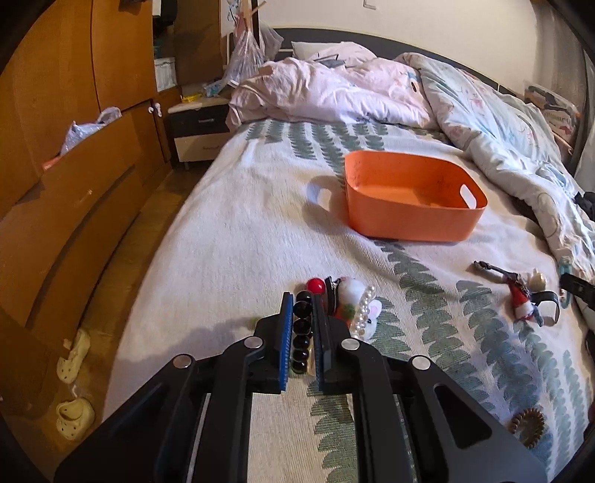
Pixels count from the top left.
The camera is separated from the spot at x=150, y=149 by 1031 mm.
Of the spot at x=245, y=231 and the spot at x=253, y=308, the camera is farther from the spot at x=245, y=231.
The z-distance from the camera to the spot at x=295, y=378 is 158 mm.
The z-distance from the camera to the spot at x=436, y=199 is 341 mm.
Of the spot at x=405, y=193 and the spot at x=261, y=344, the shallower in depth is the spot at x=261, y=344.
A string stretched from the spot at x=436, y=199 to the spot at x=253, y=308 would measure 339 mm.
